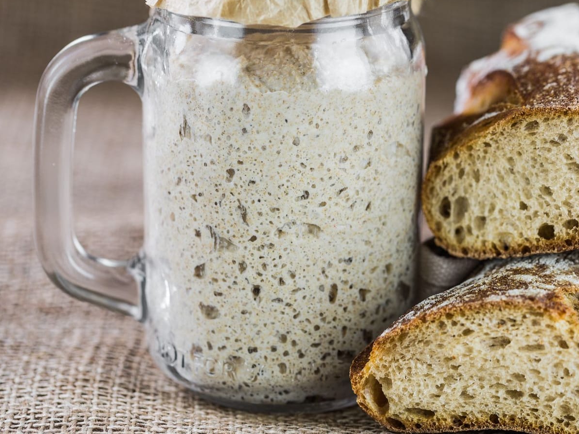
Input: Could you check if the second bread half at (568,153) is closer to the camera than 74 cm?
A) No
B) Yes
Output: B)
Input: Can you measure the jar handle at (59,169) to the second bread half at (568,153)?
A) 15.0 cm
B) 8.1 cm
Output: A)
Input: Pixel (267,292) closer than 18 cm to the lens?
A) Yes
B) No
Output: B)
Input: What distance separates pixel (534,131) from the glass mason jar at (251,195)?
A) 8.1 cm
B) 11.4 cm
C) 16.0 cm
D) 5.8 cm
Output: A)
Input: What's the z-distance of the glass mason jar at (251,195) from the camera?
A) 61.5 cm
B) 41.2 cm
Output: B)
Input: Let me know whether the jar handle at (59,169) is farther from the camera than 76 cm.
A) No
B) Yes
Output: A)
Input: What's the range from the camera to pixel (534,131)?
A) 42.5 cm
B) 186.4 cm
C) 89.0 cm
Output: A)
Input: How much distance separates the camera from pixel (200,218)?
A) 24.8 cm
B) 8.7 cm
C) 41.9 cm
D) 14.7 cm
Output: C)
